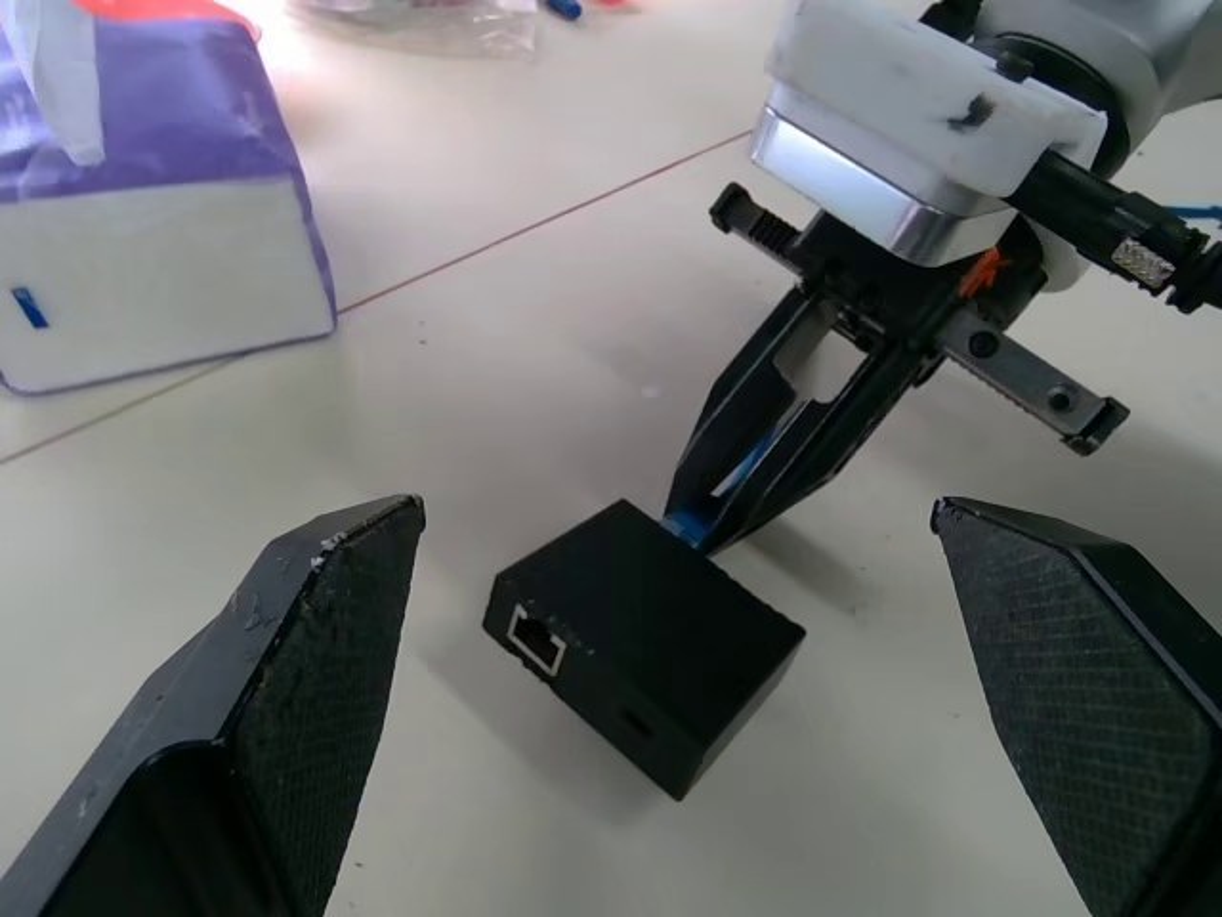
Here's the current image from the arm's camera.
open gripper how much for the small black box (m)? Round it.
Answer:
0.06
